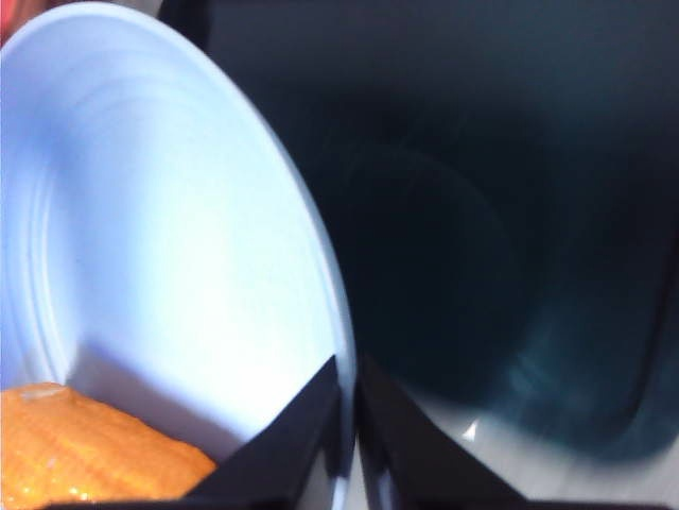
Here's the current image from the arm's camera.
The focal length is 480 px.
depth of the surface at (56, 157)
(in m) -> 0.178
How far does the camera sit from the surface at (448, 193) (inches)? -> 7.2
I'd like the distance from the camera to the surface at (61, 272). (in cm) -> 19.5
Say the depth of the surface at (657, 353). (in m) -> 0.145
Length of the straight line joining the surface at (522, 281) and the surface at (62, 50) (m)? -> 0.166
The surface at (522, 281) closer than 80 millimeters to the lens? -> nope
